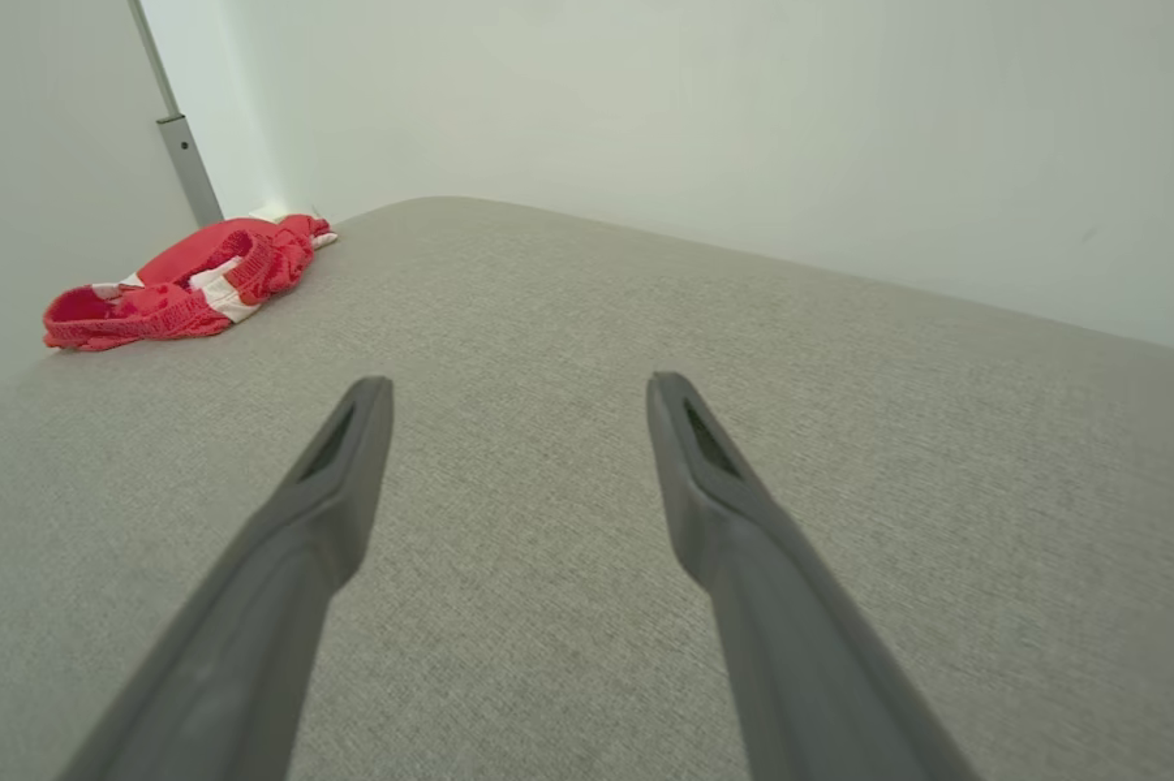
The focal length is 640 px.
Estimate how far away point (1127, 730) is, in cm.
16.3
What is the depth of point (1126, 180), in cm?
40.9
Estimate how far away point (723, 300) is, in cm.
37.2
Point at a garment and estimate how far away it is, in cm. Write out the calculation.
Position in the image: (207, 280)
Edge pixels: (65, 347), (328, 226)
Apparent size = √((328 − 65)² + (347 − 226)²) = 289 px
Actual size ≈ 21.1 cm
Distance from the camera = focal length × actual size / apparent size = 640 × 21.1 / 289 = 46.7 cm
